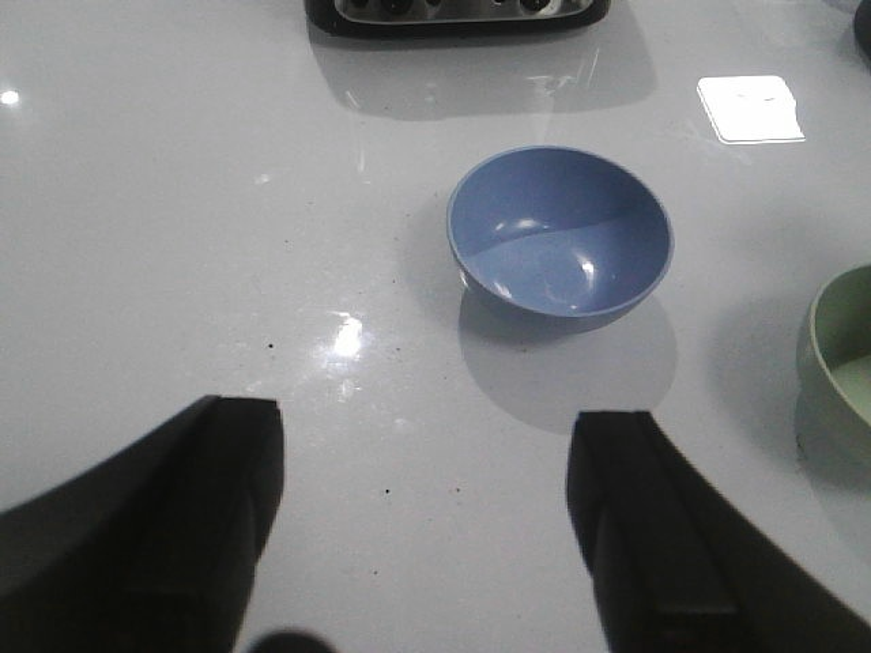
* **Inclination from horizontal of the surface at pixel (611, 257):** 53 degrees
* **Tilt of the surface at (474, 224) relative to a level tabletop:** 63 degrees
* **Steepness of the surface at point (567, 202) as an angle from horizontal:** 58 degrees
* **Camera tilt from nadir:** 33 degrees
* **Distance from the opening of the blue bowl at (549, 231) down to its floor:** 5.5 centimeters
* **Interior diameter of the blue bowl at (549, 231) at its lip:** 12.9 centimeters
